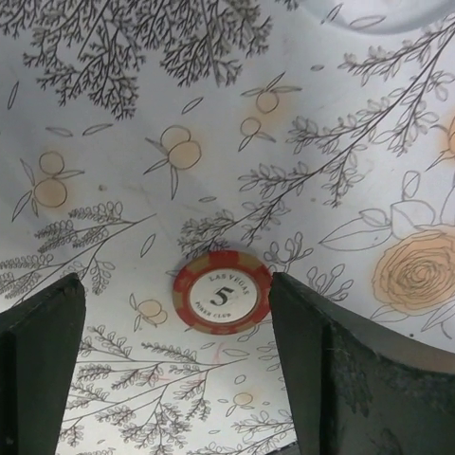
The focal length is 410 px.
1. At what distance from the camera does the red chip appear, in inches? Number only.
6.2
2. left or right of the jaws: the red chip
right
